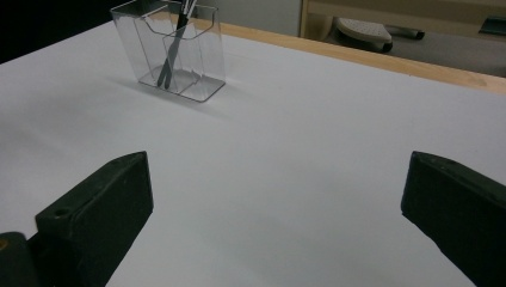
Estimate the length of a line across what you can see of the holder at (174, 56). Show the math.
True size ≈ 13.3 cm
Edges: (125, 50), (222, 50)
Apparent size = 222 - 125 = 97 px
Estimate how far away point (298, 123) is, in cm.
30.8
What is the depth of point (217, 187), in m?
0.246
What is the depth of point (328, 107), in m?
0.329
